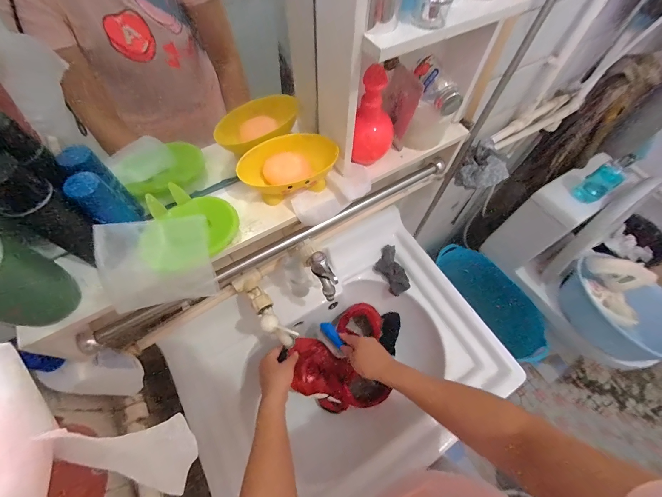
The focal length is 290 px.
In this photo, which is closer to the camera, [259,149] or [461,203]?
[259,149]

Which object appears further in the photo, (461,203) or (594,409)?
(594,409)

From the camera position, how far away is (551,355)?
1372 millimetres

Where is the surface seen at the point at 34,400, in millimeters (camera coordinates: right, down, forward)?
(-157, 81, 153)

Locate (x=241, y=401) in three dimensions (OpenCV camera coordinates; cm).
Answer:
(-17.8, 30.3, 57.1)

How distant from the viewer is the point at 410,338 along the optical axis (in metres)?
0.703

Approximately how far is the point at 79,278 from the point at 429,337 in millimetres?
638

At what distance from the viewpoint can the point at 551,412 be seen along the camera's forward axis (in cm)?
131.0

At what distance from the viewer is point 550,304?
1.120 metres

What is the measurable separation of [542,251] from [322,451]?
1.009 m

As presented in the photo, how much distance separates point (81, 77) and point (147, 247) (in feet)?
1.586

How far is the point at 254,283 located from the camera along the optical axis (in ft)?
1.838

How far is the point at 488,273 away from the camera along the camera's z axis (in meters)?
1.256

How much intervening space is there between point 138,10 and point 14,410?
72.8cm

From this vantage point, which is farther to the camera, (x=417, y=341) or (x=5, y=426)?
(x=417, y=341)

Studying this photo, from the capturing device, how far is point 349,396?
0.616 meters

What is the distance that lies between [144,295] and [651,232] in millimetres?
1871

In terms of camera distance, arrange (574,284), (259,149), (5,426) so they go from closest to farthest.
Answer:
1. (5,426)
2. (259,149)
3. (574,284)

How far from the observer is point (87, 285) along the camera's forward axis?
323 millimetres

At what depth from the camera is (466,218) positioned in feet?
3.934

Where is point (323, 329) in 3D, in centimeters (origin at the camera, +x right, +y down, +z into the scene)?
(-1.6, 18.0, 64.0)

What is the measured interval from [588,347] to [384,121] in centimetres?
123.1

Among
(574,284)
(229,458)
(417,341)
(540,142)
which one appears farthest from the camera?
(574,284)
